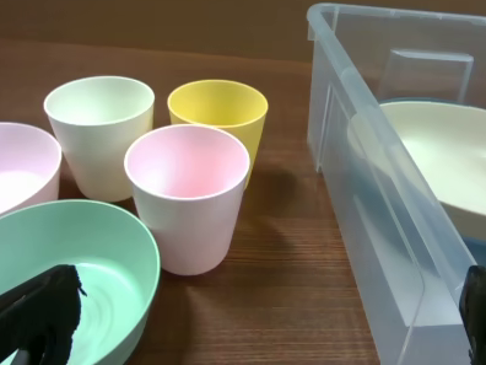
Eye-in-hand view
Query: If this photo were printed on thin paper and viewed from the front, which side would the green bowl at pixel [82, 234] be on, right or left?
[A] left
[B] right
Result: A
Query: In a vertically flipped version of this photo, is the green bowl at pixel [82, 234] on the right or left?
[A] left
[B] right
Result: A
Query: When the gripper slides sideways to push the yellow cup, which side of the gripper trails, right or left, from the camera's view?
[A] left
[B] right
Result: B
